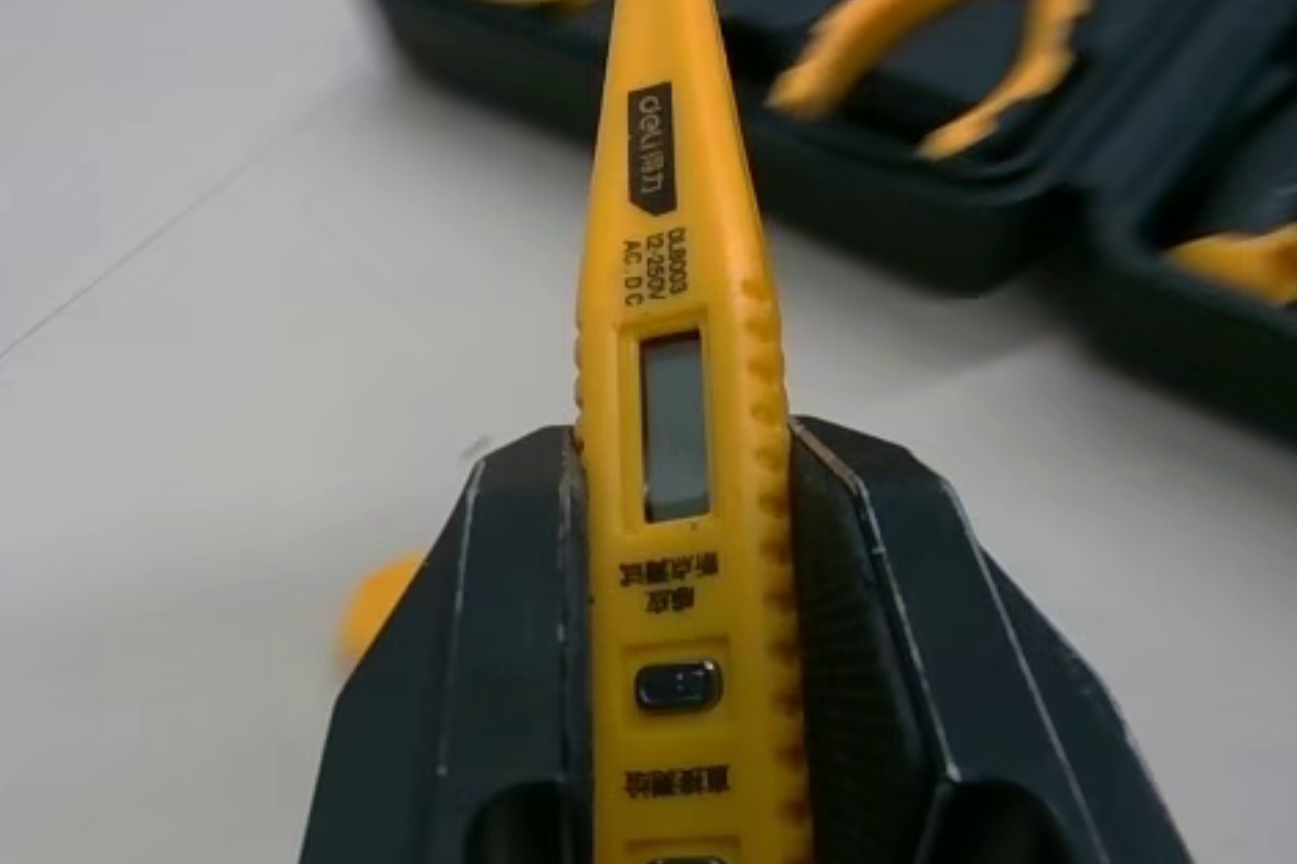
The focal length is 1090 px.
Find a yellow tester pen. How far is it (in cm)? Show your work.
Position in the image: (681, 297)
Edges: (580, 445), (791, 437)
Size in pixels = sqrt((791 - 580)^2 + (445 - 437)^2) = 211 px
True size: about 1.6 cm
Depth = focal length * true size / size in pixels = 1090 * 1.6 / 211 = 8.3 cm
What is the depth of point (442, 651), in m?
0.064
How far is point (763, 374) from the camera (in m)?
0.086
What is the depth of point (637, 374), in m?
0.087
